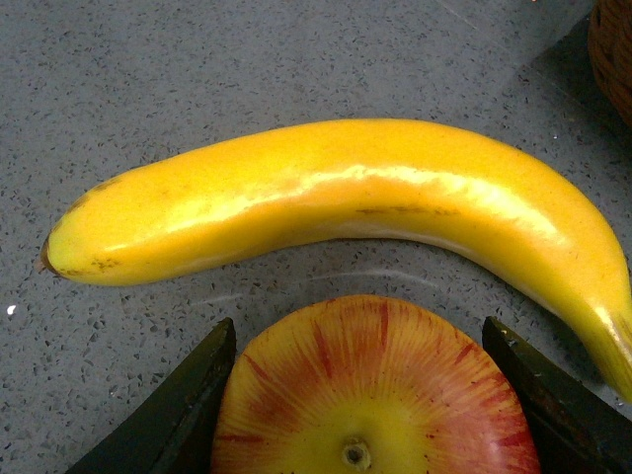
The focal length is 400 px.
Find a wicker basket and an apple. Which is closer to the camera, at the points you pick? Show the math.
Wicker basket: pixel (610, 19), depth ≈ 16.5 cm
Apple: pixel (360, 382), depth ≈ 7.0 cm
Depths: 7.0 < 16.5
Answer: apple
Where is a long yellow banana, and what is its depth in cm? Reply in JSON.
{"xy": [229, 201], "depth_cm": 11.9}
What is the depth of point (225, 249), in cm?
12.5
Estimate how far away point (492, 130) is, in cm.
17.5
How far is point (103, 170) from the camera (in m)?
0.16
